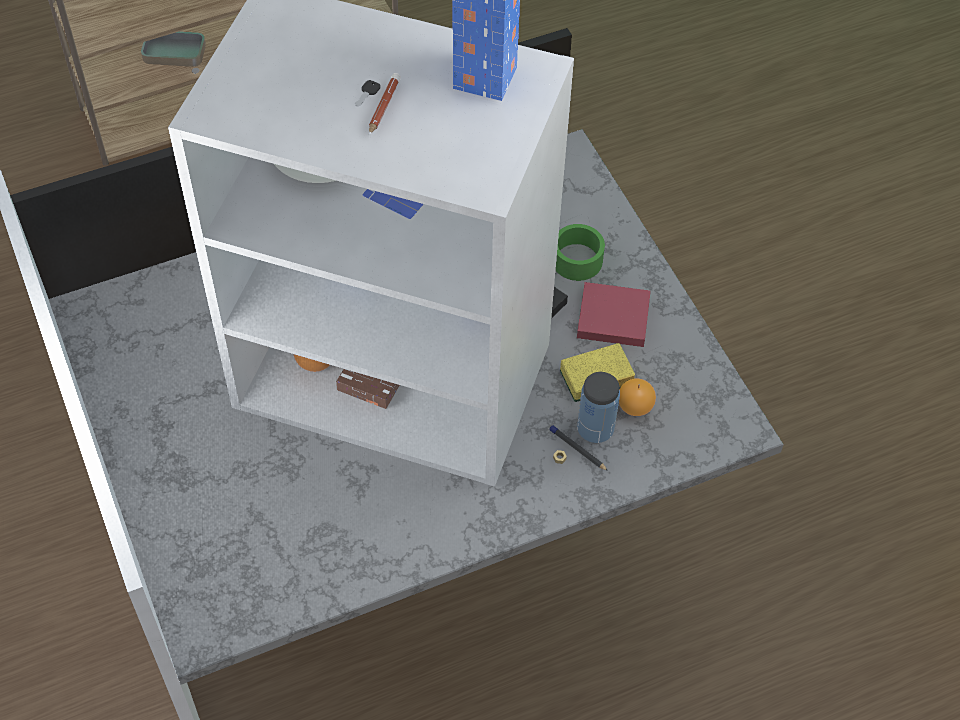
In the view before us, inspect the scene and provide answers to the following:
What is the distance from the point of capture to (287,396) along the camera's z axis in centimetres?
256.1

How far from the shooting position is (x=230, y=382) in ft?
8.195

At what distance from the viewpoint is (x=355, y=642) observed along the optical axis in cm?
329.0

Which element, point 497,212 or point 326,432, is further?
point 326,432

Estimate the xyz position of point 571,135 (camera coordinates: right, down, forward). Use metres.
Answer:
(0.177, -0.434, 2.929)

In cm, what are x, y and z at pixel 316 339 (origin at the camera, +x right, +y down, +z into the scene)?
(-25.4, -3.2, 235.6)

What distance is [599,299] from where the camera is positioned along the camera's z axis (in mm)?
2676

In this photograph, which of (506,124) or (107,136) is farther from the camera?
(107,136)

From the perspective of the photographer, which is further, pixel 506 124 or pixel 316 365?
pixel 316 365

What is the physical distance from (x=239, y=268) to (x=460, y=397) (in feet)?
1.327

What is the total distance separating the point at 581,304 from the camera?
2.670m

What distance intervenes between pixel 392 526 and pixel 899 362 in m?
1.760

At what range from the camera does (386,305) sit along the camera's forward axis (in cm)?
239.5

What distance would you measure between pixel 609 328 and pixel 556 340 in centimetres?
9.5

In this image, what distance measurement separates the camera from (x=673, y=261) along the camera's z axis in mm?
3897

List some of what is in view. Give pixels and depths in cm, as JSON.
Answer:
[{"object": "sponge", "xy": [595, 363], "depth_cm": 258.8}]

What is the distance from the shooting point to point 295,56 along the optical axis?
2.078m

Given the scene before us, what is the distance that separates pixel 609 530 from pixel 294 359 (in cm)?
111.8
